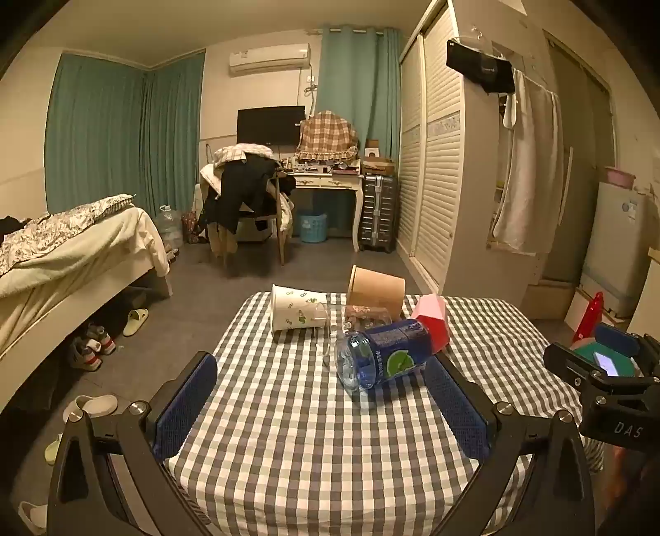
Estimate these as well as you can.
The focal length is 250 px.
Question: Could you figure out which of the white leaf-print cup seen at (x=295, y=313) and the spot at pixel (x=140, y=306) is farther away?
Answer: The spot at pixel (x=140, y=306)

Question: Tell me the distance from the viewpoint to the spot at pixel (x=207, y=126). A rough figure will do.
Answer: 2.3m

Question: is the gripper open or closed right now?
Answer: the gripper is open, with its two jaws spread wide apart.

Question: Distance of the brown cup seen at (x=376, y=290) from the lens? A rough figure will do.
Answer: 0.4m

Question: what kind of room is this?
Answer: it's a lived-in bedroom with a bed, a desk and a wardrobe.

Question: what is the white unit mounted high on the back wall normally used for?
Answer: cooling or heating the room

